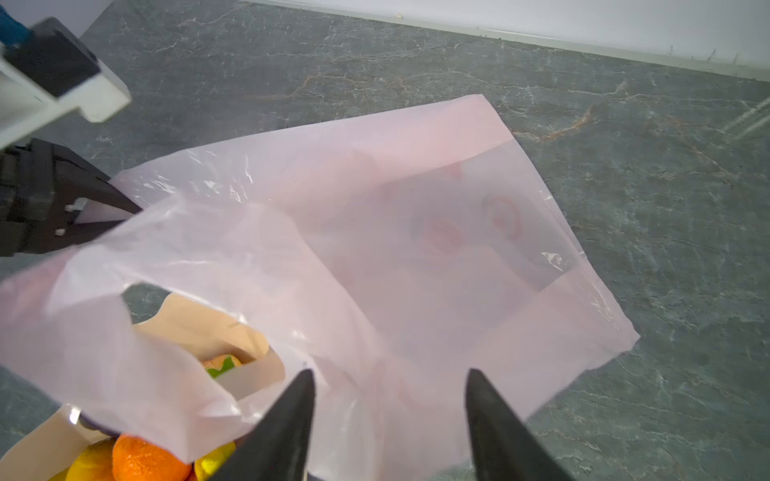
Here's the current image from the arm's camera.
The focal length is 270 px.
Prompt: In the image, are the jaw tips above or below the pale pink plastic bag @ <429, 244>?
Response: below

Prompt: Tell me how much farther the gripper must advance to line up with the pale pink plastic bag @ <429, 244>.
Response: 19.7 centimetres

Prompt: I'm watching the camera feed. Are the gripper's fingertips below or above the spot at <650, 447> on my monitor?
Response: above

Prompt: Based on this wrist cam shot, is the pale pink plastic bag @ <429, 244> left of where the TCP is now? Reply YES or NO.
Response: NO

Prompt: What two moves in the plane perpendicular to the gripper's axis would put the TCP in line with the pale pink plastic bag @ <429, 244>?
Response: right by 4.5 centimetres, then down by 5.2 centimetres

